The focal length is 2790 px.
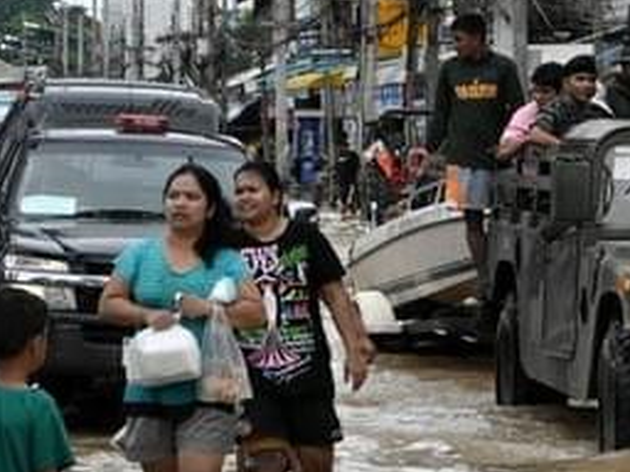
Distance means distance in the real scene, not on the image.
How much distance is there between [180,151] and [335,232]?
31344 mm

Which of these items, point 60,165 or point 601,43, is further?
point 601,43

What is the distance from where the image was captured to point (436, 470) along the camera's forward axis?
14.1m

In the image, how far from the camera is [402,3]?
64.5 m

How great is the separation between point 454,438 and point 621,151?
2.17 m

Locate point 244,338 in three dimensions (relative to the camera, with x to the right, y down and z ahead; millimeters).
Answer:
(-269, 393, 10763)

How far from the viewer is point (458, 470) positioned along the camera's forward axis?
1401 centimetres

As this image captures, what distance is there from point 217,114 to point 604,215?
745 centimetres

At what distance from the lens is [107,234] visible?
52.1ft

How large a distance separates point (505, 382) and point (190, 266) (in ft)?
22.9

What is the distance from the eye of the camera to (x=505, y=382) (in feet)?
55.4

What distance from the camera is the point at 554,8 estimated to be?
51048 mm

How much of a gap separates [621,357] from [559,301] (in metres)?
1.64

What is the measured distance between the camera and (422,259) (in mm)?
19601

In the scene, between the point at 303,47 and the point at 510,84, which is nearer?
the point at 510,84

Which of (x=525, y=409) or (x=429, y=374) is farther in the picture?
(x=429, y=374)

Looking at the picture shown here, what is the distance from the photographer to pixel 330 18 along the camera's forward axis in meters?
72.3

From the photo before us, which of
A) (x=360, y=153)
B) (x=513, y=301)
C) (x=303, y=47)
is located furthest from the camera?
(x=303, y=47)

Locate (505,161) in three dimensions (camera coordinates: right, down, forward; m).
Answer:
(1.17, -0.46, 17.07)

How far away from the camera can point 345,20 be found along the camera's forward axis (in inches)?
2862

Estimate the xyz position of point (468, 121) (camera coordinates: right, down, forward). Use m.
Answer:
(0.99, -0.74, 17.95)

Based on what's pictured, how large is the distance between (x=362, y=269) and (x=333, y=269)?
9.65 meters

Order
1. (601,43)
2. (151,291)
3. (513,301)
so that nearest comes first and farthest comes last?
1. (151,291)
2. (513,301)
3. (601,43)
